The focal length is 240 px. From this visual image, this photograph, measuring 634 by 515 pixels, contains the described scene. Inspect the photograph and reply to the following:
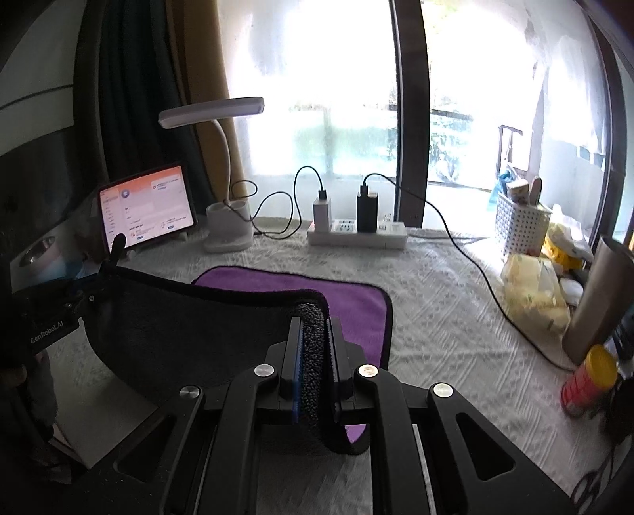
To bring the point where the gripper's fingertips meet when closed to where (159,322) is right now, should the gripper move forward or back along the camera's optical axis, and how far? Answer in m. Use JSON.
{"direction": "forward", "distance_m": 0.021}

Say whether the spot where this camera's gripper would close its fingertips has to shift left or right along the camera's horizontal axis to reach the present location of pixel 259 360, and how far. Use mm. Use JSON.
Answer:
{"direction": "left", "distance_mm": 33}

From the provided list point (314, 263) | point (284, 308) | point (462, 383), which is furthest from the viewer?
point (314, 263)

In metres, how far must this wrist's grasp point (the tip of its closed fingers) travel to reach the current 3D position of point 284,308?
0.025

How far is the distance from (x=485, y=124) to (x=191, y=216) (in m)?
0.767

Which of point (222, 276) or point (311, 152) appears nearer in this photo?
point (222, 276)

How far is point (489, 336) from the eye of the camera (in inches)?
9.15

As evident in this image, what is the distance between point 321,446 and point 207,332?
10.0cm

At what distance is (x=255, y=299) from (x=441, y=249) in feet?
1.294

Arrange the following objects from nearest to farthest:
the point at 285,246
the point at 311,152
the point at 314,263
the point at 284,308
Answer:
1. the point at 284,308
2. the point at 314,263
3. the point at 285,246
4. the point at 311,152

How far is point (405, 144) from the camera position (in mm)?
491

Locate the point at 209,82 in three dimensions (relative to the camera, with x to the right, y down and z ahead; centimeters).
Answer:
(-22.3, -37.7, 38.3)

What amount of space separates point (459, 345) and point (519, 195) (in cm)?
30.0

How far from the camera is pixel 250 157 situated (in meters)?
0.612

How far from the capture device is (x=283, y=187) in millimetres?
643

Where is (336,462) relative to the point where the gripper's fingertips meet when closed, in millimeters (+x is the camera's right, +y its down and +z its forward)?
(16, 122, 12)

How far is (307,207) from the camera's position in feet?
2.156

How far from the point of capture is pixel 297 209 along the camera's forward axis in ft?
2.156

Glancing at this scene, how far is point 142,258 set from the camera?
44.4 centimetres

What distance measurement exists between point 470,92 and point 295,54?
44.4 centimetres

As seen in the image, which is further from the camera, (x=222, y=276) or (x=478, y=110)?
(x=478, y=110)

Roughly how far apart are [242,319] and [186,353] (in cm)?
4.8

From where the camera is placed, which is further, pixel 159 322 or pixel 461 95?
pixel 461 95

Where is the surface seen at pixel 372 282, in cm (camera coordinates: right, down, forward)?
(8.5, 3.4, 35.1)

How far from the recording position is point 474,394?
0.573 ft

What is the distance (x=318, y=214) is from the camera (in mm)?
437

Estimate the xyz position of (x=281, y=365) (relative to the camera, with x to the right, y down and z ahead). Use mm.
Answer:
(-12, 38, 82)
